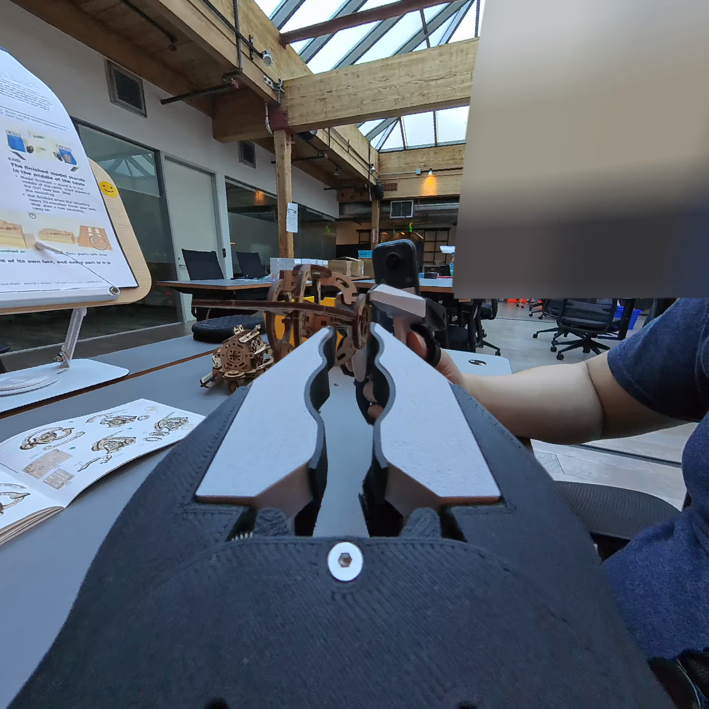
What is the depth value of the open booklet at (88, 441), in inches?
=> 11.7 in
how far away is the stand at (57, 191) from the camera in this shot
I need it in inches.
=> 16.5 in
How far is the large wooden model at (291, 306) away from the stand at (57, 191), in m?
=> 0.517 m
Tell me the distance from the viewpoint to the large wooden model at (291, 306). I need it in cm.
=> 14.4 cm
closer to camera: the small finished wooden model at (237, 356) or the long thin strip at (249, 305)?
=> the long thin strip
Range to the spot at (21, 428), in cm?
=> 33.4 cm
